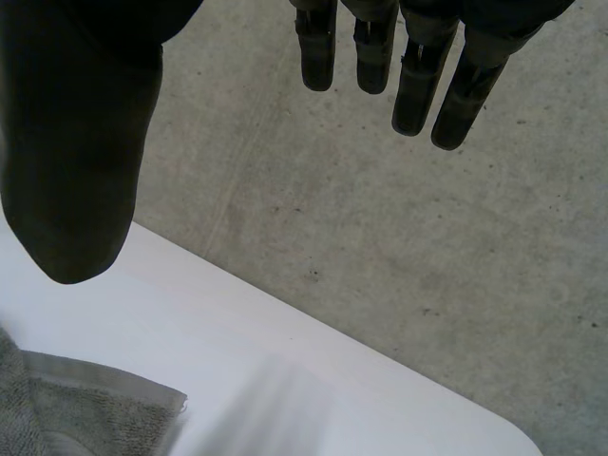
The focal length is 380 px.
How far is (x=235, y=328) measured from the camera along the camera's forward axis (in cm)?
54.3

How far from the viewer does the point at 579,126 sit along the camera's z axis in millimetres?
557

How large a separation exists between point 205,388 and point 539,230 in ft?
1.768

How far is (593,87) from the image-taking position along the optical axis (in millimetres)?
547

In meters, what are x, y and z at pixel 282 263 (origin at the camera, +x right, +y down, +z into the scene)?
(-0.033, 0.071, 0.691)

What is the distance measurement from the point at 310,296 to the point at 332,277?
5.7 centimetres

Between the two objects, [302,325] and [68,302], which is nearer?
[68,302]

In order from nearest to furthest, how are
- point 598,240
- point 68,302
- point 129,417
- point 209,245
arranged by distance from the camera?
point 129,417
point 68,302
point 598,240
point 209,245

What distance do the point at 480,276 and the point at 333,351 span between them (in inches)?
10.60

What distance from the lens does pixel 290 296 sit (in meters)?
0.696

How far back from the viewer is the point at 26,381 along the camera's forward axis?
0.296m

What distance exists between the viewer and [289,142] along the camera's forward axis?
2.163 ft

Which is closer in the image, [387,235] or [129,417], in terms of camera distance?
[129,417]

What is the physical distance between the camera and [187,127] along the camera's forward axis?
70.1 centimetres

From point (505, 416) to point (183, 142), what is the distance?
75.2cm

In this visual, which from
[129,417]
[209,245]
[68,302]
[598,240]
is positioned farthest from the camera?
[209,245]

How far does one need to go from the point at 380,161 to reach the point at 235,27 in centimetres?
34.9

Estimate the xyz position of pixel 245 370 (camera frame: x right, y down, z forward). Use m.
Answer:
(-0.069, 0.182, 0.467)

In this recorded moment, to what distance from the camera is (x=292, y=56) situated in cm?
63.9

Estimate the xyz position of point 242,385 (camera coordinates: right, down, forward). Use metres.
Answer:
(-0.068, 0.189, 0.440)

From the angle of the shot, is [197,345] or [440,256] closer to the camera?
[197,345]

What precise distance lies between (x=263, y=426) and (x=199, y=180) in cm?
45.9

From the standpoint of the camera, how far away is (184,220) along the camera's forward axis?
72.7 cm
